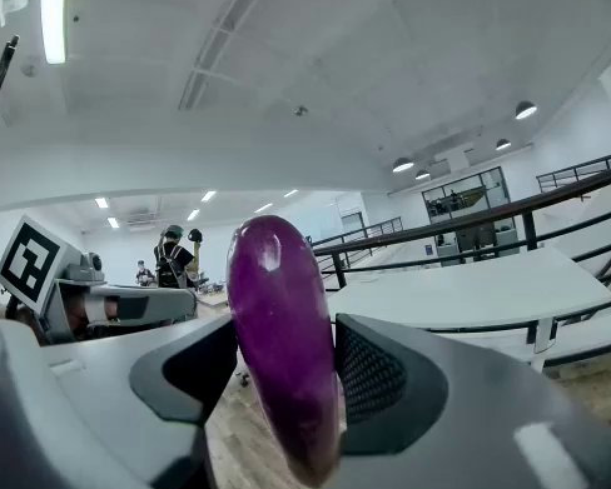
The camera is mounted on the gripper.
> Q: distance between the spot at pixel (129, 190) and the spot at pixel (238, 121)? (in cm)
~203 cm
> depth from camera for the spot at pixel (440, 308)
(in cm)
~65 cm
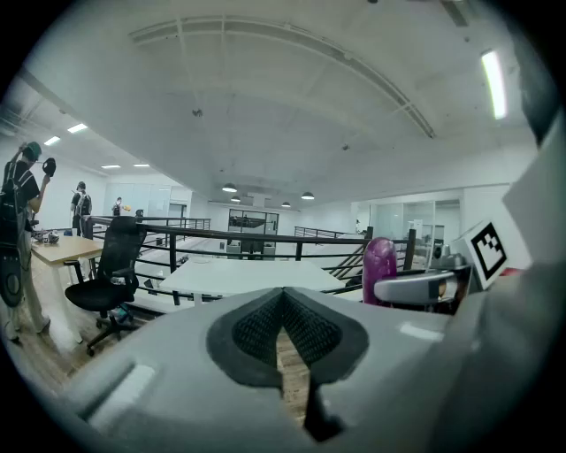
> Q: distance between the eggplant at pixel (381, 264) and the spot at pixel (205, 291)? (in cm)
~81 cm
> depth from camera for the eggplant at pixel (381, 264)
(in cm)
~14 cm
